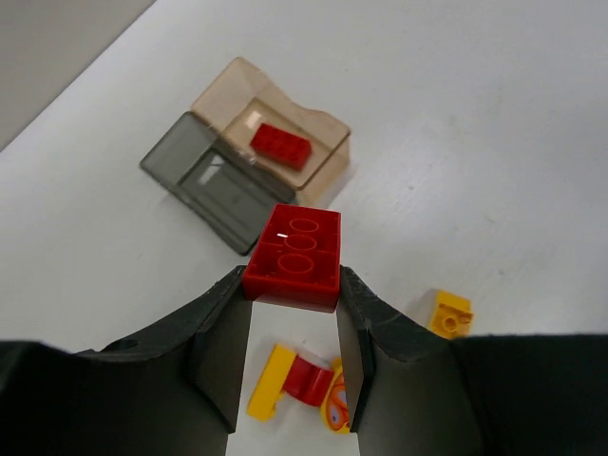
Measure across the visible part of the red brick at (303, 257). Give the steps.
Real span ~ 3.2 cm
Opposite edges: (253, 249), (339, 263)
Span in pixels = sqrt((339 - 253)**2 + (263 - 249)**2) = 87 px
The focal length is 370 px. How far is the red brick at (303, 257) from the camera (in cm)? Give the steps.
Depth = focal length * real span / span in pixels = 370 * 3.2 / 87 = 13.6 cm
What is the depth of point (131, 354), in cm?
6.4
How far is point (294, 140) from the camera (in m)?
0.409
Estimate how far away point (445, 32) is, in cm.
44.1
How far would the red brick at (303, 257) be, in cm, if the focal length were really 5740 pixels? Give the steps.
Depth = focal length * real span / span in pixels = 5740 * 3.2 / 87 = 211.1 cm
